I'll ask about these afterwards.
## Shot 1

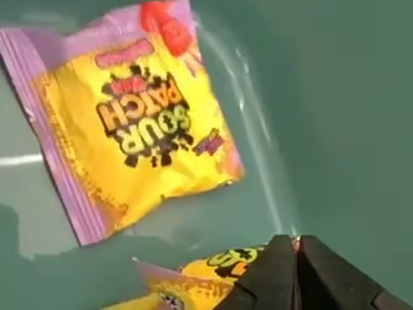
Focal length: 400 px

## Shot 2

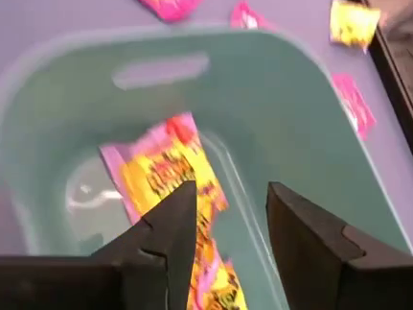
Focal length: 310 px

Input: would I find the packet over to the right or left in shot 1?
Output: Left.
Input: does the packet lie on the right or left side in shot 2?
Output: Right.
